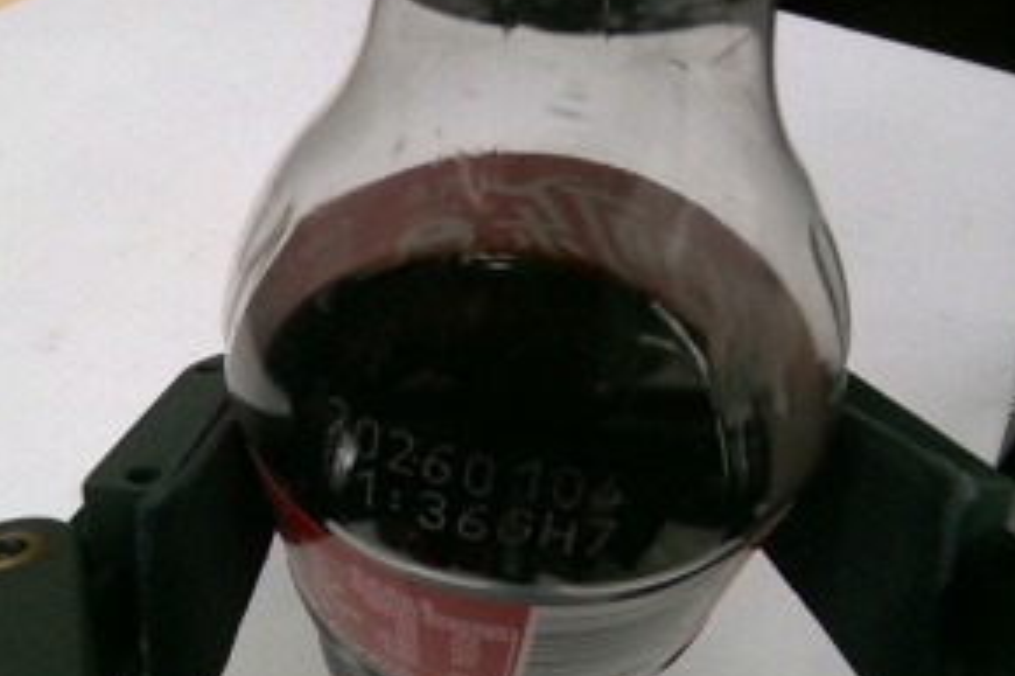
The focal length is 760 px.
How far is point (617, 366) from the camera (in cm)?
6.7
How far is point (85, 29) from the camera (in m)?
0.392
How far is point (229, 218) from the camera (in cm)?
30.1
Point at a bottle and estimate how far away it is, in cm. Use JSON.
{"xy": [540, 295], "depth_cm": 6.6}
